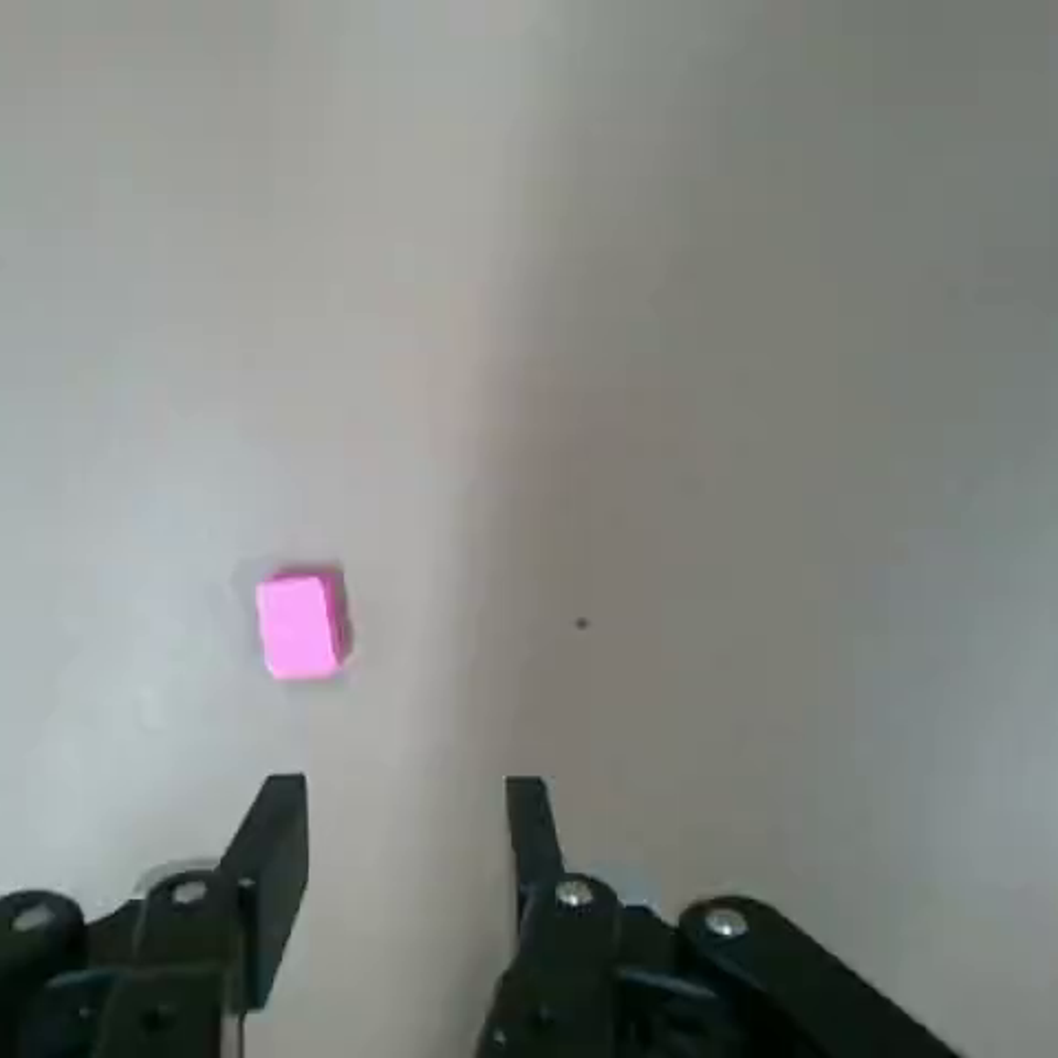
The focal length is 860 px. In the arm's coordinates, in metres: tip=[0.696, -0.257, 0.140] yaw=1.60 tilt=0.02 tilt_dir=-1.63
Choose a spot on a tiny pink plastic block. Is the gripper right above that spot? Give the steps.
Tiny pink plastic block: at (300, 622)
Going straight down, the gripper lands at: (445, 637)
Error right in the picture ≈ -0.047 m
Error up in the picture ≈ 0.008 m
Picture right, in the arm's axes = (cos(yaw), sin(yaw)) = (cos(1.60), sin(1.60)) = (-0.029, 1.000)
Picture up, in the arm's axes = (-sin(yaw), cos(yaw)) = (-1.000, -0.029)
Move = error right * picture right + error up * picture up = -0.047 * (-0.029, 1.000) + 0.008 * (-1.000, -0.029) = (-0.007, -0.047) m
Target = tip + move = (0.696, -0.257) + (-0.007, -0.047) = (0.689, -0.304) m
Distance to move = sqrt((-0.007)^2 + (-0.047)^2) = 0.048 m
Lined up (within 0.02 m)? 0.048 >= 0.02, so no
